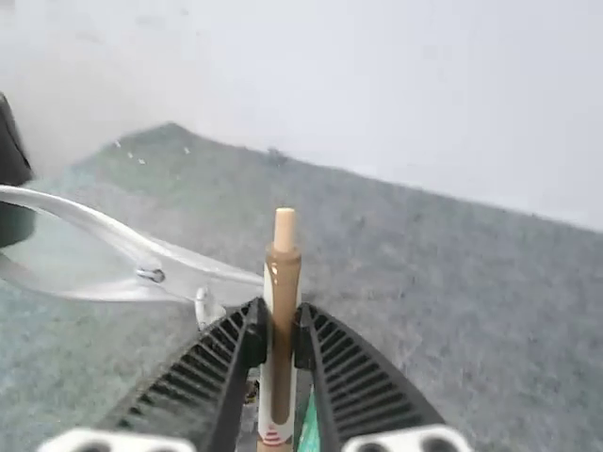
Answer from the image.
Query: farther from camera: the pen at column 281, row 273 or the white wall at column 377, row 85?
A. the pen B. the white wall
Result: B
Query: Which is further off, the surface at column 518, row 299 or the surface at column 581, row 365?
A. the surface at column 581, row 365 B. the surface at column 518, row 299
Result: B
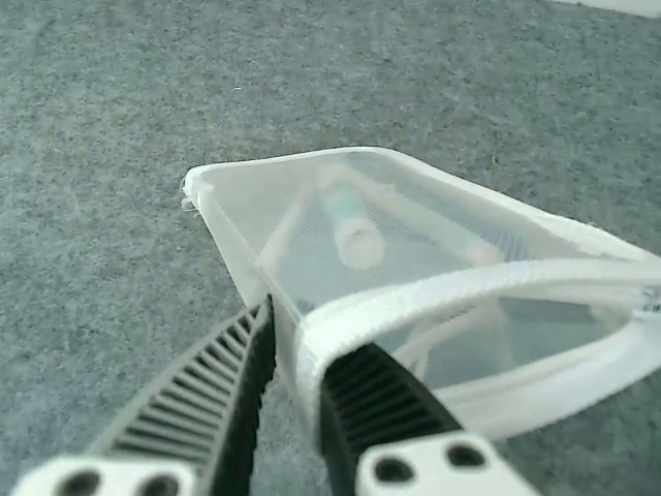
Query: farther from camera: the surface at column 154, row 115 or the surface at column 625, row 469?
A. the surface at column 625, row 469 B. the surface at column 154, row 115
Result: B
Query: Which is further off, the surface at column 344, row 439 or the surface at column 290, row 116?
A. the surface at column 344, row 439 B. the surface at column 290, row 116
Result: B
